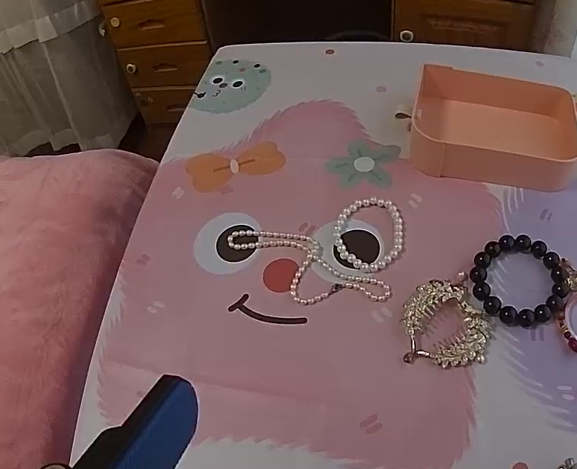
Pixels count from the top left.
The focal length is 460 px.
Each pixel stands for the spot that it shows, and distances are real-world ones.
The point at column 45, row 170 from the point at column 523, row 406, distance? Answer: 81.6 centimetres.
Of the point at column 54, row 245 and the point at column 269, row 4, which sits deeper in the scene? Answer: The point at column 269, row 4.
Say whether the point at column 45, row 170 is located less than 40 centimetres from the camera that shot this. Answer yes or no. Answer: No.
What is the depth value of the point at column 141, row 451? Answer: 8.8 centimetres.
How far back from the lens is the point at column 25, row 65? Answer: 125.5 centimetres.
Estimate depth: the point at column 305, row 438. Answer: 32.2 centimetres.
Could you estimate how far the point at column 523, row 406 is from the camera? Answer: 30.0 centimetres.
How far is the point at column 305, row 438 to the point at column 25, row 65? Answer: 146.8 centimetres.
